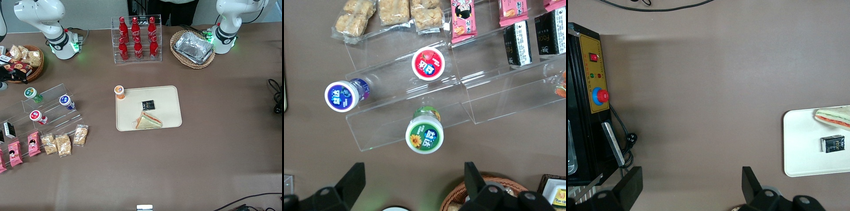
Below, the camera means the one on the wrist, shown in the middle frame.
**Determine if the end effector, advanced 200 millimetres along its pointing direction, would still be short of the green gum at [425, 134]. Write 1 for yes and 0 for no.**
0

